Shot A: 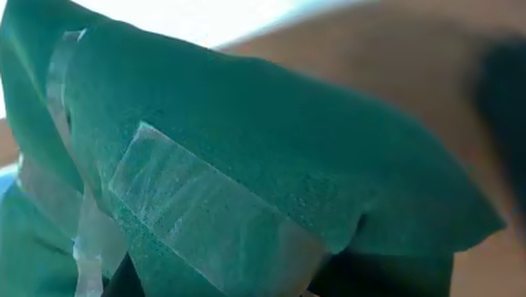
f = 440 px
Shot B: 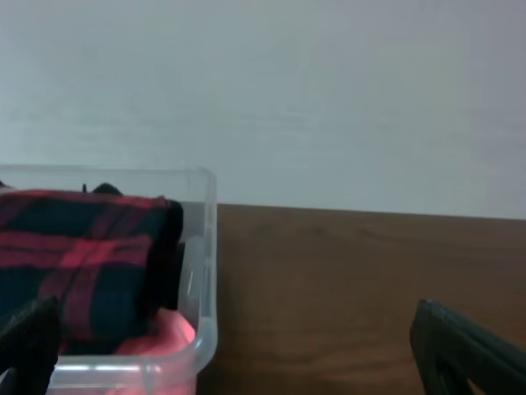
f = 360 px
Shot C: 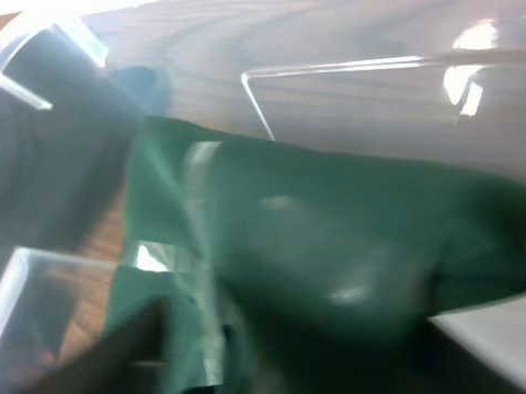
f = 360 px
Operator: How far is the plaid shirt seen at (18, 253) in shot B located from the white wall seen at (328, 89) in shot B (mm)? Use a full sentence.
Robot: Measured in 3D, the distance from the plaid shirt seen at (18, 253) in shot B to the white wall seen at (328, 89) in shot B is 479 millimetres.
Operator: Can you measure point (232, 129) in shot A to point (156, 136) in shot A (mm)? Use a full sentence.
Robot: Going straight from point (232, 129) in shot A to point (156, 136) in shot A covers 13 millimetres.
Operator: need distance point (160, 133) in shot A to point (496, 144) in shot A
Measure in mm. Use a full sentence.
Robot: Point (160, 133) in shot A and point (496, 144) in shot A are 410 millimetres apart.
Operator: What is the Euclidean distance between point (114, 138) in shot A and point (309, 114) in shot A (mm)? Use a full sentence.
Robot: Measured in 3D, the distance from point (114, 138) in shot A to point (309, 114) in shot A is 34 millimetres.
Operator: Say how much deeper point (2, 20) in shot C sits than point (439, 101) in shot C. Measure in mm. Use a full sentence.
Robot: From the viewpoint, point (2, 20) in shot C is farther than point (439, 101) in shot C by approximately 304 millimetres.
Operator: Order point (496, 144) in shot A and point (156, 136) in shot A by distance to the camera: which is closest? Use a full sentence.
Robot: Measured from the camera, the closer of point (496, 144) in shot A and point (156, 136) in shot A is point (156, 136) in shot A.
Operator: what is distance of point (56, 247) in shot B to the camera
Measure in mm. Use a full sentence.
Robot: The camera's distance to point (56, 247) in shot B comes out to 200 millimetres.
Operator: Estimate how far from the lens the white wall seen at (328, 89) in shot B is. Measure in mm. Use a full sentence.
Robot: In camera coordinates, the white wall seen at (328, 89) in shot B has a depth of 557 millimetres.
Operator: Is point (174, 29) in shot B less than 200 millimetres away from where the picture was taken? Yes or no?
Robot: no
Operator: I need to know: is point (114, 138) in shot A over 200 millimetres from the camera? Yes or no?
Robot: no
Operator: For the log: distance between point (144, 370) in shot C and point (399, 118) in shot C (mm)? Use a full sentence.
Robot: A string stretched from point (144, 370) in shot C to point (399, 118) in shot C would measure 188 millimetres.
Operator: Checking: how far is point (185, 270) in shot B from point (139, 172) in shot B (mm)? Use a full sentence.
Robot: A straight line from point (185, 270) in shot B to point (139, 172) in shot B would be 151 millimetres long.
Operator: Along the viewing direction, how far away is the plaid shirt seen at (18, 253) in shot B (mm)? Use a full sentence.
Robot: The scene depth at the plaid shirt seen at (18, 253) in shot B is 193 millimetres.
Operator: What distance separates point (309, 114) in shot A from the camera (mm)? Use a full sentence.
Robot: The picture puts point (309, 114) in shot A at a depth of 76 millimetres.
